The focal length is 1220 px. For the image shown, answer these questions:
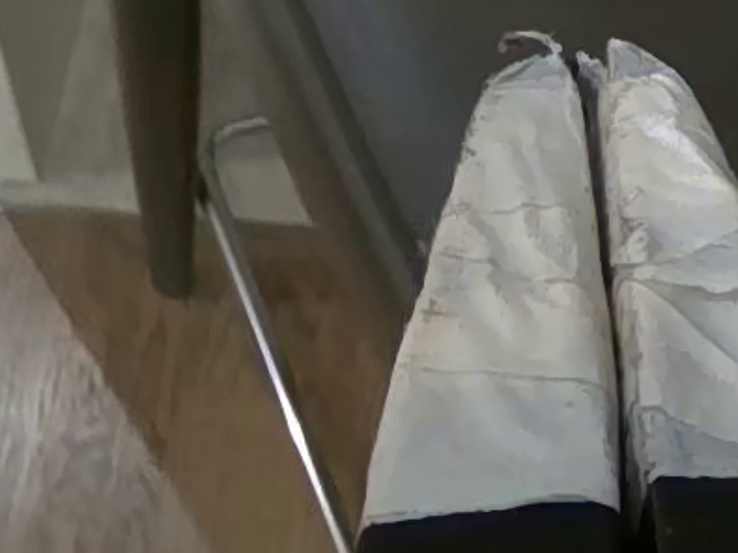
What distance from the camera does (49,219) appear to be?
0.915m

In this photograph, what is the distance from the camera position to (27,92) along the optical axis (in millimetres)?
865

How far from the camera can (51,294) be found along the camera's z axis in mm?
888

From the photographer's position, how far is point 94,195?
928mm

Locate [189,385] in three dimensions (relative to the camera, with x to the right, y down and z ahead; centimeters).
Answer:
(-12.2, 7.3, 86.3)

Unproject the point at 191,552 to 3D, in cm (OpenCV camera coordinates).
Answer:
(-11.2, 17.5, 81.2)

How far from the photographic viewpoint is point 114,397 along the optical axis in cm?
85.6

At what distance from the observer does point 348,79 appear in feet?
0.956

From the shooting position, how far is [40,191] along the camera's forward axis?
3.034 ft

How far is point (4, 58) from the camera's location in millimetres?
804

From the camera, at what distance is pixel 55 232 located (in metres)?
0.910
